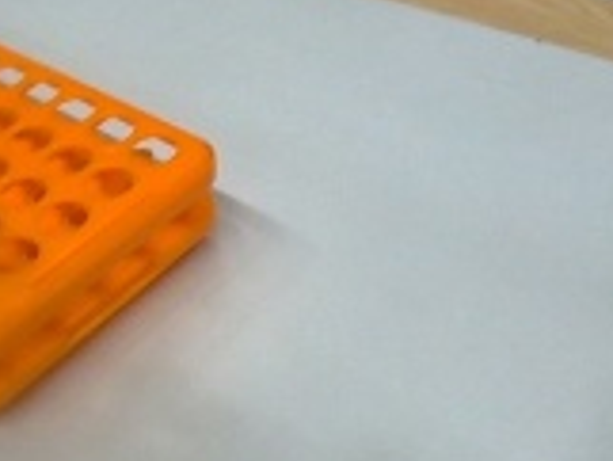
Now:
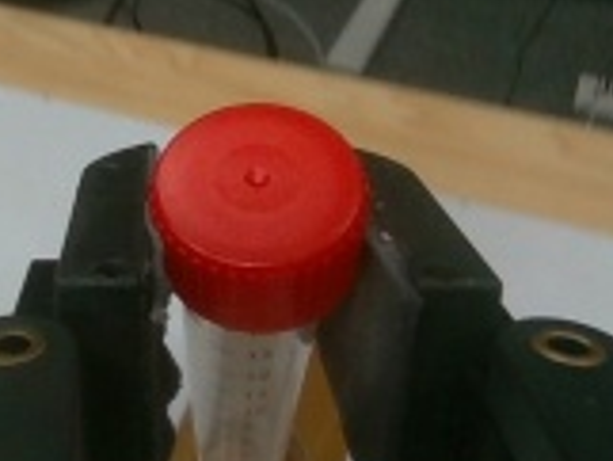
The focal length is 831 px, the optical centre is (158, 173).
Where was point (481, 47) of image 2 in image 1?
out of view
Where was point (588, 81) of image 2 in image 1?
out of view
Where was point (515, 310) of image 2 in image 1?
out of view
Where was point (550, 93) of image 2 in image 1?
out of view
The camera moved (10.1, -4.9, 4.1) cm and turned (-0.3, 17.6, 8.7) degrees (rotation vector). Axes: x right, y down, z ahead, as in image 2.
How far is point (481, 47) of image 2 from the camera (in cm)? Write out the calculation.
In image 1: out of view, so can't triangulate
Depth ≈ 151.3 cm
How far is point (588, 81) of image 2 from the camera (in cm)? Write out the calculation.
In image 1: out of view, so can't triangulate
Depth ≈ 142.6 cm
